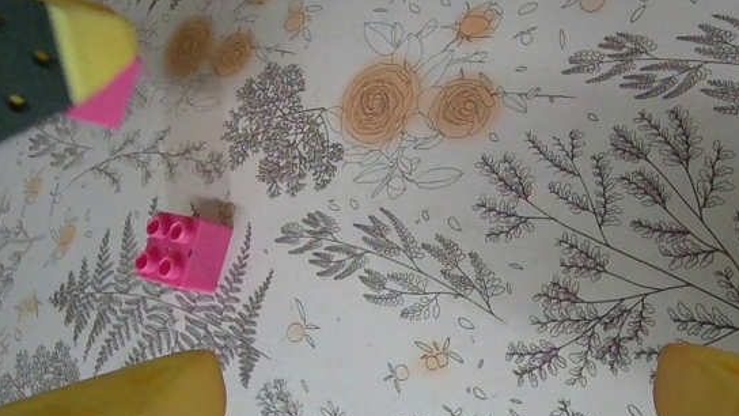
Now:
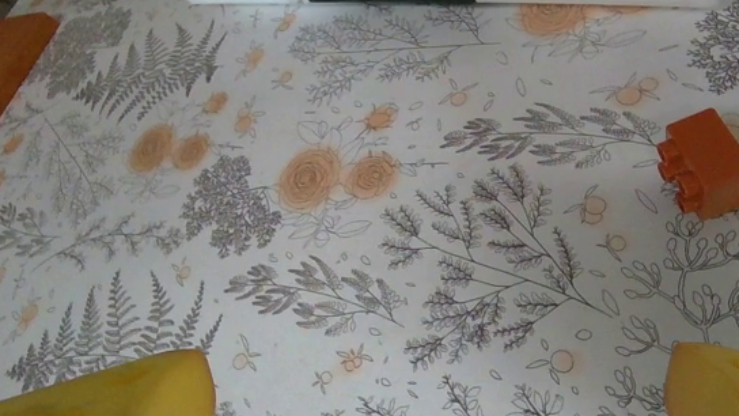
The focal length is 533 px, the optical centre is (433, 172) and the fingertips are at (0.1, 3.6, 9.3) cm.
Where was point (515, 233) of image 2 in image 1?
[674, 212]
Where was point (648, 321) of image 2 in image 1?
out of view
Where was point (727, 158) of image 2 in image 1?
out of view
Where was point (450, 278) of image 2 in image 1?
[573, 265]
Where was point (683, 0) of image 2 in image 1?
out of view
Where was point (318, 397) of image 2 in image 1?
[391, 396]
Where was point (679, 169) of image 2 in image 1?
out of view
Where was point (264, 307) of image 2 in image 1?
[323, 269]
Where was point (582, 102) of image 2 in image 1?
out of view
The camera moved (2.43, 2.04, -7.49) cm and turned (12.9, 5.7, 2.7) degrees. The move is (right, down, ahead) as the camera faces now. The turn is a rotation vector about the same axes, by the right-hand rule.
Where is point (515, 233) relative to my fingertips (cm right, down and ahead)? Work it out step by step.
Match in image 1: (674, 212)
Lens distortion: small
Corrected for the turn = (674, 212) rotated by (-12.9, -5.7, -2.7) degrees = (625, 322)
Parallax in x = 625 − 515 = 110 px
Pixels from centre = 625 − 433 = 192 px
Depth = (focal length × move right − pixels from centre × move ahead) / parallax = (533 × 2.43 − 192 × (-7.49)) / 110 = (1295.19 − (-1438.08)) / 110 = 2733.27 / 110 = 24.8 cm
Right of the camera = (x − centre x) × depth / focal length = (515 − 433) × 24.8 / 533 = 3.8 cm
Down from the camera = (y − centre y) × depth / focal length = (233 − 172) × 24.8 / 533 = 2.8 cm
Offset = (right, down, depth) − fingertips = (3.8, 2.8, 24.8) − (0.1, 3.6, 9.3) = (3.7, -0.8, 15.5) cm
Between the fingers? no
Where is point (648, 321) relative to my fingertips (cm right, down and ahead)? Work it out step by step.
Match in image 1: out of view, so can't triangulate
Estimated depth ≈ 20.8 cm
Right of the camera = (x − centre x) × depth / focal length = (648 − 433) × 20.8 / 533 = 8.4 cm
Down from the camera = (y − centre y) × depth / focal length = (321 − 172) × 20.8 / 533 = 5.8 cm
Offset = (right, down, depth) − fingertips = (8.4, 5.8, 20.8) − (0.1, 3.6, 9.3) = (8.3, 2.2, 11.5) cm
Between the fingers? no
